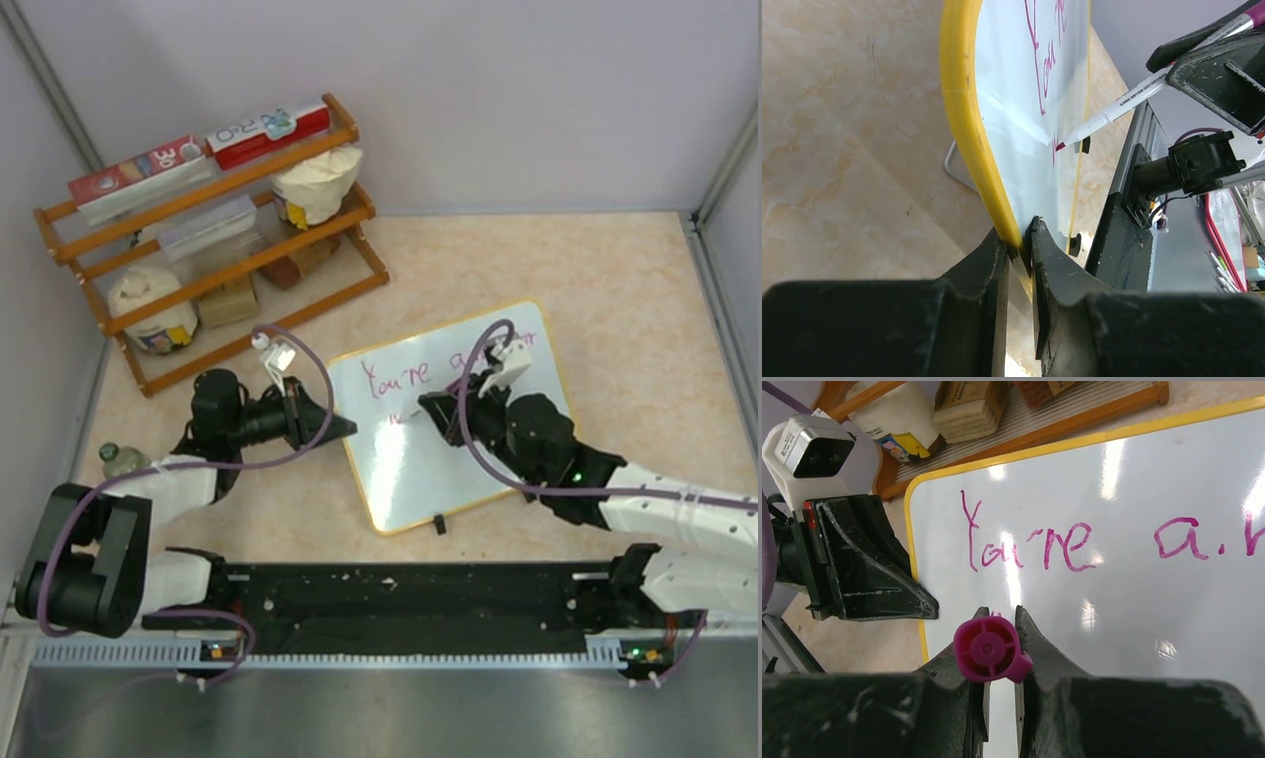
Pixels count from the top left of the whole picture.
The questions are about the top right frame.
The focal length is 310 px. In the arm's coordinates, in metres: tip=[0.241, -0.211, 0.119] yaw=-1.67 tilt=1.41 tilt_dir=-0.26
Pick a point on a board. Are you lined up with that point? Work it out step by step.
Board: at (1014, 118)
Going straight down, the gripper lands at: (918, 265)
Error right in the picture ≈ -0.043 m, after correcting for the viewing angle (in raw pixels, the point is right of the landing spot)
Error up in the picture ≈ 0.016 m
Picture right, in the arm's axes = (cos(yaw), sin(yaw)) = (cos(-1.67), sin(-1.67)) = (-0.099, -0.995)
Picture up, in the arm's axes = (-sin(yaw), cos(yaw)) = (0.995, -0.099)
Move = error right × picture right + error up × picture up = -0.043 × (-0.099, -0.995) + 0.016 × (0.995, -0.099) = (0.020, 0.041) m
Target = tip + move = (0.241, -0.211) + (0.020, 0.041) = (0.261, -0.170) m
Length of the move = √(0.020² + 0.041²) = 0.046 m
Lined up (within 0.02 m)? 0.046 ≥ 0.02, so no
